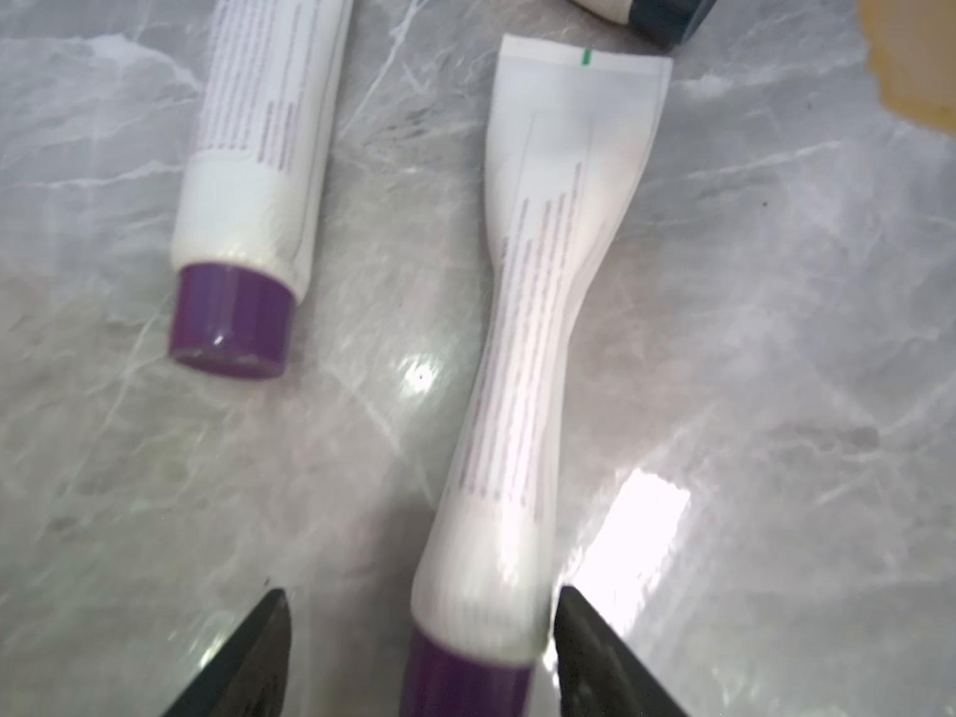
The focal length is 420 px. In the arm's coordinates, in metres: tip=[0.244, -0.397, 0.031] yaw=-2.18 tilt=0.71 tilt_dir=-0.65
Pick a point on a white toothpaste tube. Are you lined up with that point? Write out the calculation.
White toothpaste tube: pixel (255, 169)
Where the gripper would land if lowered straight down: (426, 594)
Gap right in the image ≈ -0.044 m
Gap up in the image ≈ 0.098 m
Image right, in the arm's axes = (cos(yaw), sin(yaw)) = (cos(-2.18), sin(-2.18)) = (-0.572, -0.820)
Image up, in the arm's axes = (-sin(yaw), cos(yaw)) = (0.820, -0.572)
Move = gap right * image right + gap up * image up = -0.044 * (-0.572, -0.820) + 0.098 * (0.820, -0.572) = (0.106, -0.020) m
Target = tip + move = (0.244, -0.397) + (0.106, -0.020) = (0.350, -0.417) m
Distance to move = sqrt(0.106^2 + (-0.020)^2) = 0.108 m
Lined up (within 0.02 m)? 0.108 >= 0.02, so no
